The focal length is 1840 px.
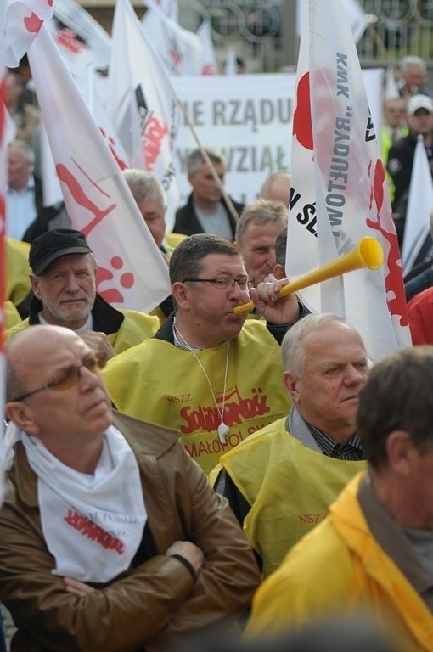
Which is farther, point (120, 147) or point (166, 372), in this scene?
point (120, 147)

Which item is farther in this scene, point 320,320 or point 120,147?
point 120,147

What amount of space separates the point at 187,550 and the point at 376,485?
1309mm

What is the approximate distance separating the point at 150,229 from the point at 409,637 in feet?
21.1

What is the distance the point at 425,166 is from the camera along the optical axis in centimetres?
1343

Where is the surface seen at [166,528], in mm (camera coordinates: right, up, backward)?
(-138, -564, -5130)

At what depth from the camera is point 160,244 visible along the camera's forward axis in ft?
33.5

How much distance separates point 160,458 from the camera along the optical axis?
5229 millimetres

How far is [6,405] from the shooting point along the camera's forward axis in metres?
5.01

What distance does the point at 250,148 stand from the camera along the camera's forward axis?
15080mm

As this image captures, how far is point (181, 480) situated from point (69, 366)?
0.50 m

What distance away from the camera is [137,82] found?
12139mm

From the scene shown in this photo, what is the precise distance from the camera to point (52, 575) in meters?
4.92

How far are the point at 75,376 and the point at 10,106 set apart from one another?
1419 centimetres

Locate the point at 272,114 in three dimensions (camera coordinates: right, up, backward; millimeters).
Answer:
(443, 1689, -14684)

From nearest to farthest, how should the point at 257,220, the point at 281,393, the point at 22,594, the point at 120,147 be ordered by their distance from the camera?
1. the point at 22,594
2. the point at 281,393
3. the point at 257,220
4. the point at 120,147

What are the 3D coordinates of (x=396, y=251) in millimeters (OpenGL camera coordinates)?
(698, 287, -7126)

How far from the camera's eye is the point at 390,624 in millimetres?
3726

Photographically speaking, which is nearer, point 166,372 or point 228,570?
point 228,570

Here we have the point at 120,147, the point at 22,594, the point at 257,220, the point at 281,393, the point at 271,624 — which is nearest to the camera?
the point at 271,624

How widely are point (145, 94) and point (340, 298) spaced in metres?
5.88

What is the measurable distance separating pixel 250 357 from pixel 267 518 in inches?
60.1

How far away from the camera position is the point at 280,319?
23.5ft
